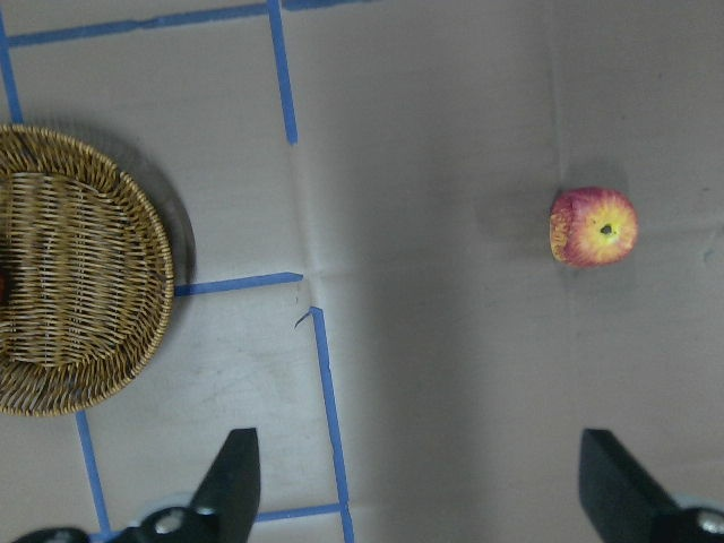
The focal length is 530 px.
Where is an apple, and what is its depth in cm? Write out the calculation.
Pixel: (594, 223)
Edge pixels: (550, 227), (637, 227)
Apparent size = 637 - 550 = 87 px
True size ≈ 6.8 cm
Depth = focal length × true size / apparent size = 530 × 6.8 / 87 = 41.4 cm
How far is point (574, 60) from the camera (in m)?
0.461
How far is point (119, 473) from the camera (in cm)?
50.9
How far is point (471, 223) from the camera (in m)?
0.481
